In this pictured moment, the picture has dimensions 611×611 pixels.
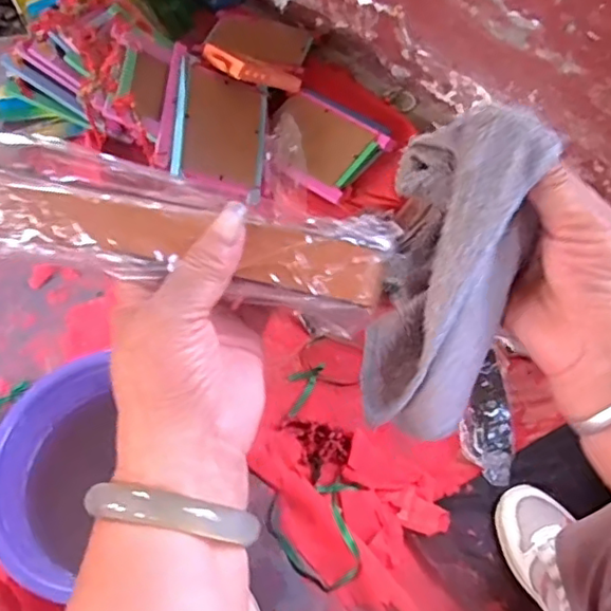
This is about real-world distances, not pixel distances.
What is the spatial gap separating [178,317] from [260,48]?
1.15 metres

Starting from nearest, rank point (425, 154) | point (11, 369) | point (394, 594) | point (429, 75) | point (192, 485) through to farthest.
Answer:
point (192, 485)
point (425, 154)
point (394, 594)
point (11, 369)
point (429, 75)

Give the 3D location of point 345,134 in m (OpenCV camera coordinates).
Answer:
(0.070, -0.300, 1.119)

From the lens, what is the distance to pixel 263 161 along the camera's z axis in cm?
109.0

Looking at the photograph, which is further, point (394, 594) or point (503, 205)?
point (394, 594)

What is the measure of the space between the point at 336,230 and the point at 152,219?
8.4cm

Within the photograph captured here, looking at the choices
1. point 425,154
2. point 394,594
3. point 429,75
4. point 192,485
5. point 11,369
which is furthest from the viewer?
point 429,75

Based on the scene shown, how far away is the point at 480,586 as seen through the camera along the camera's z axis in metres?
0.75

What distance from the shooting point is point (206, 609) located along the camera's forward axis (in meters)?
0.25

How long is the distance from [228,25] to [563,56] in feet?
2.35

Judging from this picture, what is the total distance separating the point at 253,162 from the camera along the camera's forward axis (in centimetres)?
110.2

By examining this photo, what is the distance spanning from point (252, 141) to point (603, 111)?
56.5 cm

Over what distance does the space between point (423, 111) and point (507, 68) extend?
8.12 inches

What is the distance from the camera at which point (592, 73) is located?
0.94 metres

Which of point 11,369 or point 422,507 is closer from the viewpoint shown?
point 422,507

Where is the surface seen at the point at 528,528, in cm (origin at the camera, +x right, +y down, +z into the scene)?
(25.8, 25.8, 73.8)

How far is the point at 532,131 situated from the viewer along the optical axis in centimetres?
27.9

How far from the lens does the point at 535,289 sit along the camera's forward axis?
31.1 centimetres

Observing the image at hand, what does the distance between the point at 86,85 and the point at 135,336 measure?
2.975ft

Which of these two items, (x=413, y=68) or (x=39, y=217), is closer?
(x=39, y=217)

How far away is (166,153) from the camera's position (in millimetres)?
1006

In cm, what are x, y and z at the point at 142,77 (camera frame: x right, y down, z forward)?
(-26.2, -36.5, 102.2)

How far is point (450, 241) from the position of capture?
0.29 m
